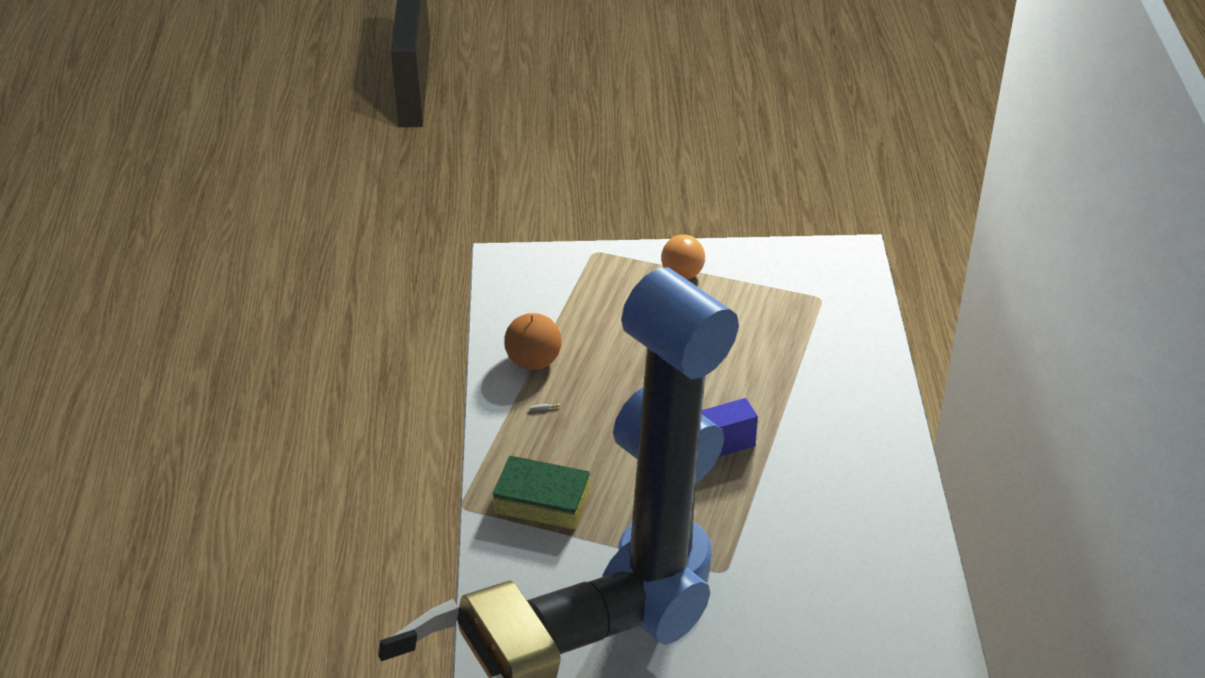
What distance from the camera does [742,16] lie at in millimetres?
4240

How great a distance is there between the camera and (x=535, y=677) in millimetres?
1544

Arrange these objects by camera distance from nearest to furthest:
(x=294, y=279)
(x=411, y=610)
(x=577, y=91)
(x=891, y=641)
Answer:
(x=891, y=641), (x=411, y=610), (x=294, y=279), (x=577, y=91)

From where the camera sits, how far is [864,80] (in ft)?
13.198

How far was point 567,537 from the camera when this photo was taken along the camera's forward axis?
71.27 inches

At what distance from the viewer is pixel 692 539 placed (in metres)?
1.740

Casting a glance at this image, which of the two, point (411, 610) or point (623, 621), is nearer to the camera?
point (623, 621)

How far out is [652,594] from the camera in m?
1.617

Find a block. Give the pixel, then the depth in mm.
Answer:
(734,425), 1872 mm

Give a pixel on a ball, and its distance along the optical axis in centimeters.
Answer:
(683, 255), 208.8 centimeters

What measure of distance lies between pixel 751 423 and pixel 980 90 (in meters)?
2.334

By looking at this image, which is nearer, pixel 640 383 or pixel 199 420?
pixel 640 383

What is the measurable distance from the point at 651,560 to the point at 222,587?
1458mm

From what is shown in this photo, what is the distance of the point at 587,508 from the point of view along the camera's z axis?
1841 millimetres

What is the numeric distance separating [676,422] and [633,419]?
7.7 centimetres

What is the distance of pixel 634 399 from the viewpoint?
5.360 ft

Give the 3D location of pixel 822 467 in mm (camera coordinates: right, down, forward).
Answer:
(247, 145, 1885)

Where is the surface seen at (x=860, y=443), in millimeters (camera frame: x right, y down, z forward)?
(295, 119, 1913)

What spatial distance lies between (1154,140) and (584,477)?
2.264ft
